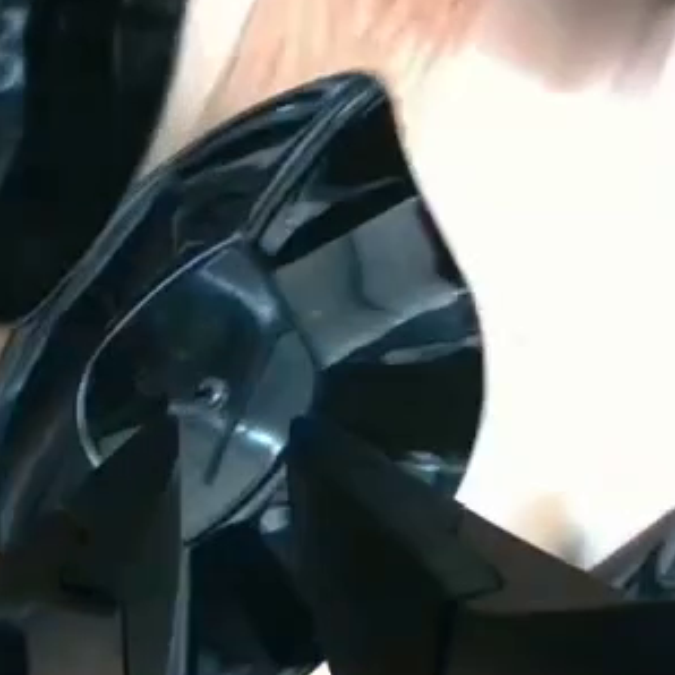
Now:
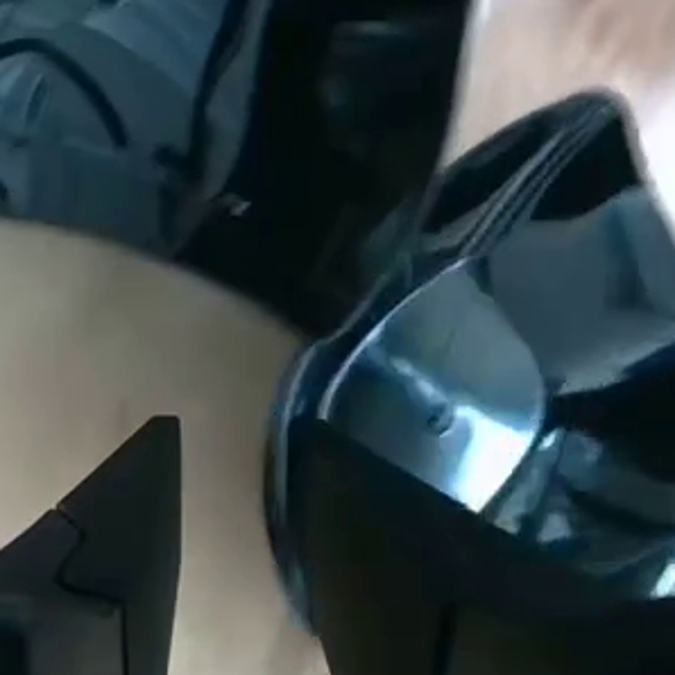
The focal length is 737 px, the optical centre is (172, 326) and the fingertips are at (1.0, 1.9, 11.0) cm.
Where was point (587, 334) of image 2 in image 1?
[331, 313]
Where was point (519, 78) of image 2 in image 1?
[298, 42]
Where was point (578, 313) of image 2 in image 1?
[325, 298]
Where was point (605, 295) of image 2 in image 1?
[344, 284]
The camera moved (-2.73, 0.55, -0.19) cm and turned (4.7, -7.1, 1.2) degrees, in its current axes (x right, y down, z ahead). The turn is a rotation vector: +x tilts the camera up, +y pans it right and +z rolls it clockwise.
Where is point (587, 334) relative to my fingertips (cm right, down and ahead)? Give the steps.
Same point in image 1: (331, 313)
Lens distortion: small
With the camera's turn undone = (331, 313) rotated by (-4.7, 7.1, -1.2) degrees = (430, 370)
Parallax in x = 430 - 587 = -157 px
Pixels from centre = 430 - 172 = 258 px
Depth = (focal length * move right - pixels from centre * move ahead) / parallax = (737 * (-2.73) - 258 * (-0.19)) / (-157) = (-2012.01 - (-49.02)) / (-157) = -1962.99 / (-157) = 12.5 cm
Right of the camera = (x - centre x) * depth / focal length = (587 - 172) * 12.5 / 737 = 7.0 cm
Down from the camera = (y - centre y) * depth / focal length = (334 - 326) * 12.5 / 737 = 0.1 cm
From the fingertips = (right, down, depth) - fingertips = (7.0, 0.1, 12.5) - (1.0, 1.9, 11.0) = (6.0, -1.8, 1.5) cm
Between the fingers? no
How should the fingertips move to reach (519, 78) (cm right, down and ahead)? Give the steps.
Same point in image 1: (298, 42)
Lens distortion: small
With the camera's turn undone = (298, 42) rotated by (-4.7, 7.1, -1.2) degrees = (384, 99)
Parallax in x = 384 - 519 = -135 px
Pixels from centre = 384 - 172 = 212 px
Depth = (focal length * move right - pixels from centre * move ahead) / parallax = (737 * (-2.73) - 212 * (-0.19)) / (-135) = (-2012.01 - (-40.28)) / (-135) = -1971.73 / (-135) = 14.6 cm
Right of the camera ~ 7.0 cm
Down from the camera ~ -5.0 cm
From the fingertips = (right, down, depth) - fingertips = (7.0, -5.0, 14.6) - (1.0, 1.9, 11.0) = (6.0, -6.9, 3.6) cm
Between the fingers? no
